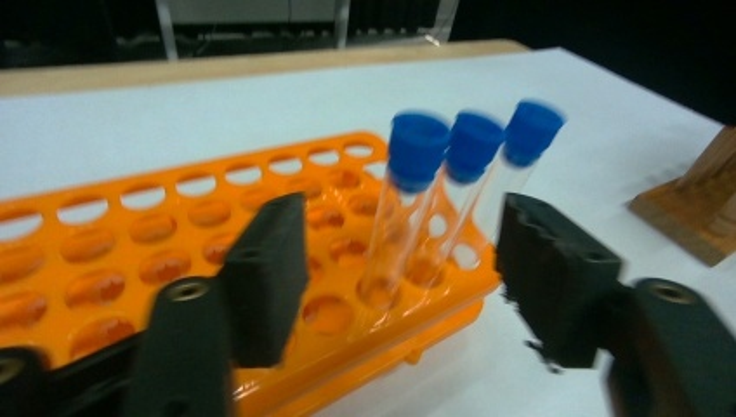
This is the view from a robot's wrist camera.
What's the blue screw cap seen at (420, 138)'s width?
1.5 cm, roughly.
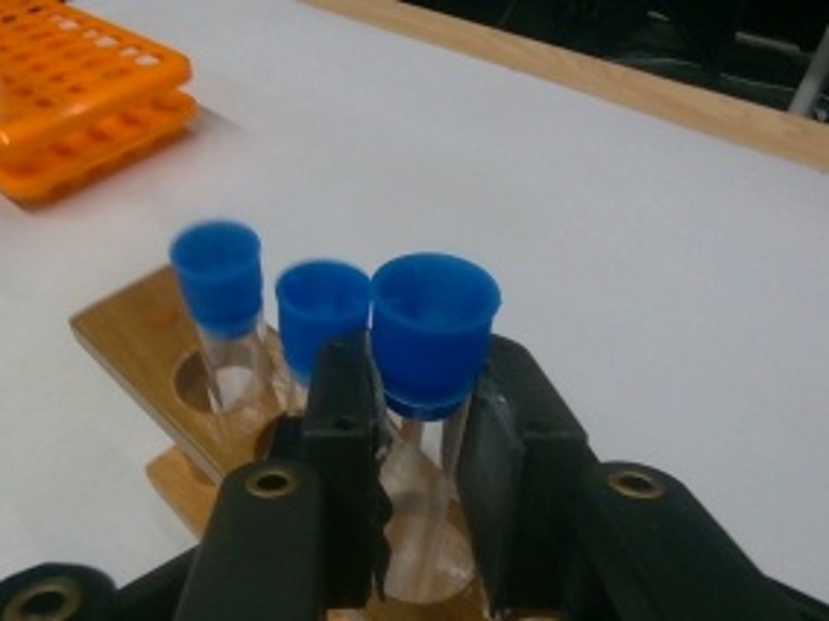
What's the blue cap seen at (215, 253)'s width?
1.4 cm, roughly.
